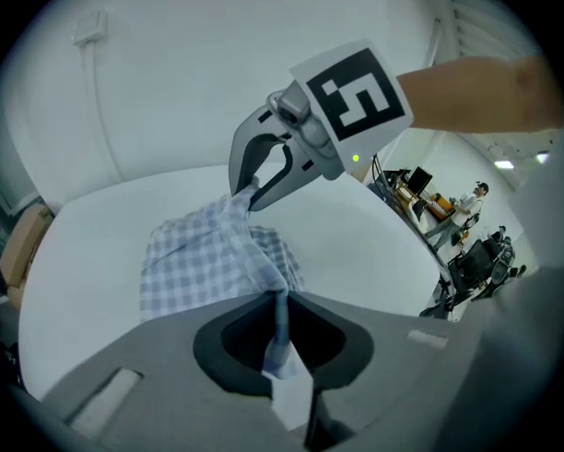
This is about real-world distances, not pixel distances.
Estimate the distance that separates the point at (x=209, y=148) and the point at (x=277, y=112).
44 cm

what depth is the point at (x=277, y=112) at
10 cm

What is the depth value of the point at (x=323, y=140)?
11 cm

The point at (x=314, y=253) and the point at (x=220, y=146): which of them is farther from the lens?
the point at (x=220, y=146)

